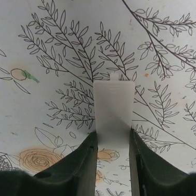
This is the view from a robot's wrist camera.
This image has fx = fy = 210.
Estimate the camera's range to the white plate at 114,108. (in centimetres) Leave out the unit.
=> 13
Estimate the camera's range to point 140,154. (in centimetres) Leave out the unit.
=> 10
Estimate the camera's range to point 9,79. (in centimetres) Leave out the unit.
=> 12
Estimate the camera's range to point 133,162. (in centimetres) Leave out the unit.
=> 10
